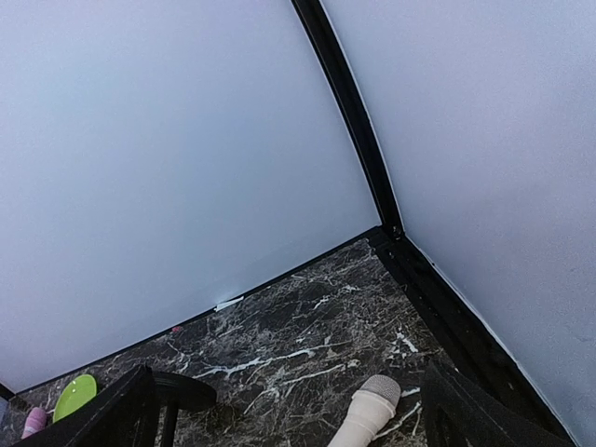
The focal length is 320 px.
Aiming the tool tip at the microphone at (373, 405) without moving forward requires 82 mm to the right and 190 mm down.
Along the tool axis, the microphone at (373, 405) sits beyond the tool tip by 106 mm.
